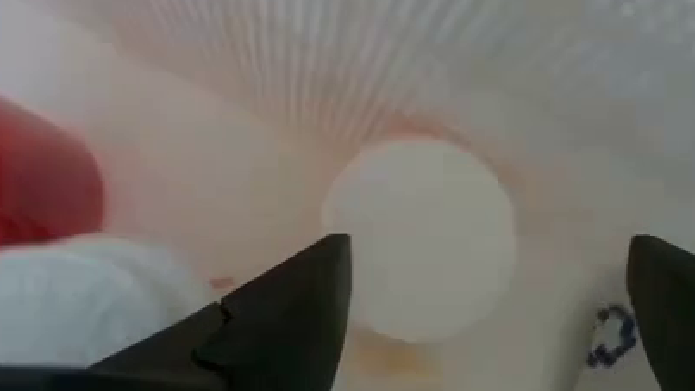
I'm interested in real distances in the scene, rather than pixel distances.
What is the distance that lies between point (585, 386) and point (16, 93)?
198 mm

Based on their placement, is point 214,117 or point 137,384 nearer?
point 137,384

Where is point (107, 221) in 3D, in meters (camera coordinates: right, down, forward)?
(-0.067, 0.007, 0.170)

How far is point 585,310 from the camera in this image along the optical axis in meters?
0.18

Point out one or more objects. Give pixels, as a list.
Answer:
- round white bottle cap (419, 238)

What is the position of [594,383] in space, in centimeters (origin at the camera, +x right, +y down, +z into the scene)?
(8.1, 6.2, 17.7)

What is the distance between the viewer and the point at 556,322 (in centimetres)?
18.1

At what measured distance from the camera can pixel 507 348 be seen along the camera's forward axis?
18.0cm

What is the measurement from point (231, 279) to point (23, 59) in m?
0.09

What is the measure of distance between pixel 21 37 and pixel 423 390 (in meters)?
0.16

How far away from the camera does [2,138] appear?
119 millimetres

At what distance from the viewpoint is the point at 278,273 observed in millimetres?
90

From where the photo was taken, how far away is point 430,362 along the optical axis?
0.18 meters

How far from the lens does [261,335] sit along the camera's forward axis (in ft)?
0.23

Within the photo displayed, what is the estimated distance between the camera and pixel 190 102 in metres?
0.17

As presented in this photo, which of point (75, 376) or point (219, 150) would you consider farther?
point (219, 150)

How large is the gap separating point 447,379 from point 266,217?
0.08 meters
